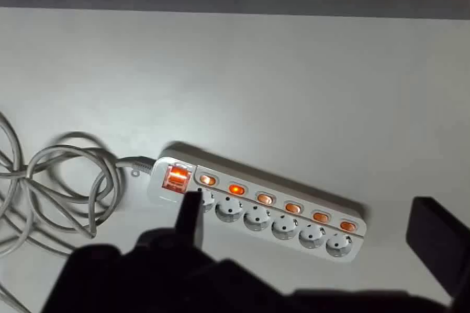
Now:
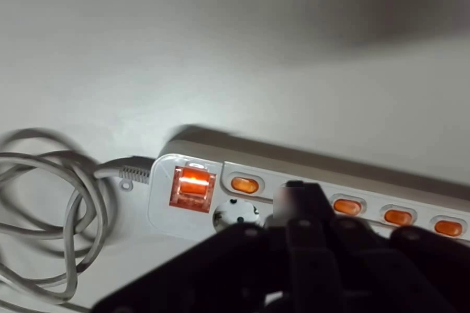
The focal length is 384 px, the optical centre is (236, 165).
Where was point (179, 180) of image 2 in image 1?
[169, 173]
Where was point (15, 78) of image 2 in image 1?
[76, 100]
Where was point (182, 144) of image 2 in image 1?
[173, 152]
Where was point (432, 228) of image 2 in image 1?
[311, 216]
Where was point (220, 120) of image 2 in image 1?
[197, 140]
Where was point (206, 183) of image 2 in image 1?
[185, 177]
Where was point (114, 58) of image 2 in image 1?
[139, 97]
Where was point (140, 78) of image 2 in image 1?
[152, 110]
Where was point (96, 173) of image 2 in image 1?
[116, 164]
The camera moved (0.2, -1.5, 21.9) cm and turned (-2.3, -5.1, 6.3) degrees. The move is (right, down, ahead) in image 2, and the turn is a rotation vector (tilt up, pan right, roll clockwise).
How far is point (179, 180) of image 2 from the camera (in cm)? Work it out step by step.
Same point in image 1: (169, 173)
Lens distortion: small
Without the rotation = (169, 173) rotated by (2.3, 5.1, -6.3) degrees = (204, 163)
Shift in x = 204 - 179 = 25 px
Pixels from centre = 204 - 236 = -32 px
Depth = (focal length · move right - pixels from centre · move ahead) / shift = (384 · 0.2 - (-32) · 21.9) / 25 = (76.8 - (-700.8)) / 25 = 777.6 / 25 = 31.1 cm
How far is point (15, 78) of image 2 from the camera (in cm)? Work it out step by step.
Same point in image 1: (76, 100)
Lens distortion: small
Without the rotation = (76, 100) rotated by (2.3, 5.1, -6.3) degrees = (107, 102)
Shift in x = 107 - 15 = 92 px
Pixels from centre = 107 - 236 = -129 px
Depth = (focal length · move right - pixels from centre · move ahead) / shift = (384 · 0.2 - (-129) · 21.9) / 92 = (76.8 - (-2825.1)) / 92 = 2901.9 / 92 = 31.5 cm
